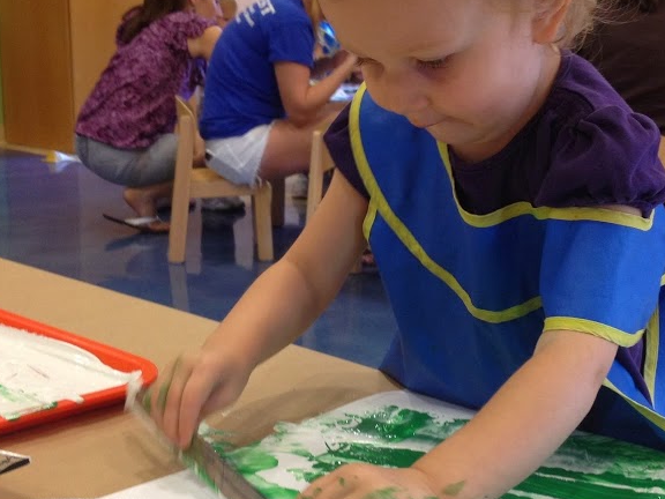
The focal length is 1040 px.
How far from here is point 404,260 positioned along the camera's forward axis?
0.80 meters

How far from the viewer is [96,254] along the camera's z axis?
318cm

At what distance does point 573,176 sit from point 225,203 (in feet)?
11.3

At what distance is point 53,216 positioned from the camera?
3.79 m

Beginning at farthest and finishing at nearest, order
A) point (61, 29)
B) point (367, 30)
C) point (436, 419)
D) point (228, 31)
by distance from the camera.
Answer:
1. point (61, 29)
2. point (228, 31)
3. point (436, 419)
4. point (367, 30)

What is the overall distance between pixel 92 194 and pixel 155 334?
3560 millimetres

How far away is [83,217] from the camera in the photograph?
380 centimetres

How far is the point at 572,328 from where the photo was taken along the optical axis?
591 mm

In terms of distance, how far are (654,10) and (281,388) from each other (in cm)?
223

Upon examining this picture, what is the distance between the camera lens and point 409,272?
31.6 inches

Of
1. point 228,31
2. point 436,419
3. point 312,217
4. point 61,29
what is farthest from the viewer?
point 61,29

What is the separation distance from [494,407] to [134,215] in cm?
341

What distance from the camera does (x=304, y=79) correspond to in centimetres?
309

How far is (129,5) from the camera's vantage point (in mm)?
5251

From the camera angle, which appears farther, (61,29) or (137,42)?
(61,29)

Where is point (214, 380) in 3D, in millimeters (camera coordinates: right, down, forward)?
(-75, 84, 671)

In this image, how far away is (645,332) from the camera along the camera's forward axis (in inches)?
28.4

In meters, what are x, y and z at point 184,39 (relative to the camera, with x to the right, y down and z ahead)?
(-0.48, -0.68, 3.47)

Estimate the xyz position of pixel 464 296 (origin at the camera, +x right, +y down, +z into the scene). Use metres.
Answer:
(0.10, 0.03, 0.77)

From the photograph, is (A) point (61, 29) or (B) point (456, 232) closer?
(B) point (456, 232)

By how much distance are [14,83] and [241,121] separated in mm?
2834

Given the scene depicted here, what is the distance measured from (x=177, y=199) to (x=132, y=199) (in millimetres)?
723

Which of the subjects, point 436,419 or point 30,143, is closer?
point 436,419
